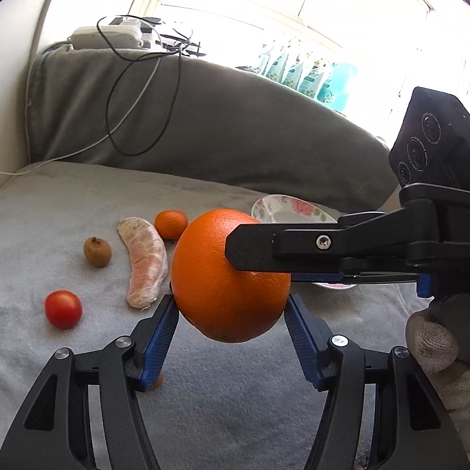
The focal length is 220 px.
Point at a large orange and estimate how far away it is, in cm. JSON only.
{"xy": [233, 306], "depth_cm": 9.2}
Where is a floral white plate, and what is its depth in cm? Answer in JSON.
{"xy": [275, 208], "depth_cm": 33.0}
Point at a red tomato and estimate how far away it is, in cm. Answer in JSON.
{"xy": [62, 304], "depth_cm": 12.8}
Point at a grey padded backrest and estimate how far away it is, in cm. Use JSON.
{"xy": [239, 128], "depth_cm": 33.2}
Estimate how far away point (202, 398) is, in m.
0.13
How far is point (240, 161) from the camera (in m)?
0.38
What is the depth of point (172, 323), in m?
0.10
